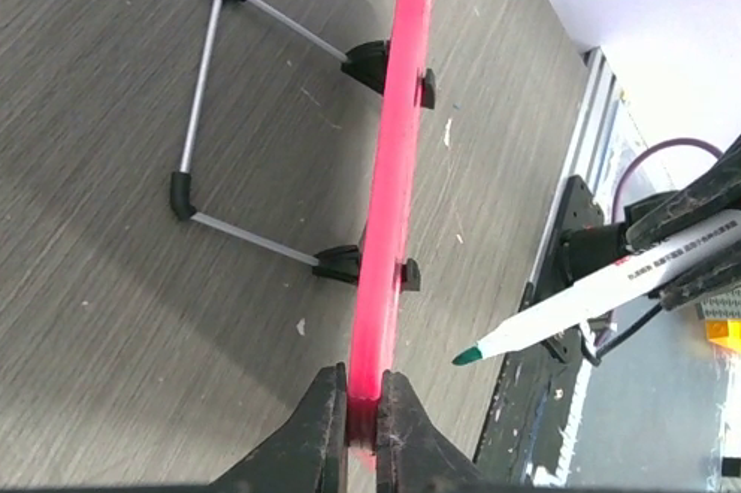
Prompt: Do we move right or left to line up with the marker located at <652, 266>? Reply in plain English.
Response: To grasp the marker located at <652, 266>, the jaws have to slide right.

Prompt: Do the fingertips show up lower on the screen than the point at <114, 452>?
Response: No.

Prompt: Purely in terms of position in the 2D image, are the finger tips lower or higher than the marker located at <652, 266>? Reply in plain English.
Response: The finger tips are lower in the 2D image.

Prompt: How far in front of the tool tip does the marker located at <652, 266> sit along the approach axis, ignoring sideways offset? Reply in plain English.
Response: The axial distance from the jaws to the marker located at <652, 266> is 2.0 centimeters.

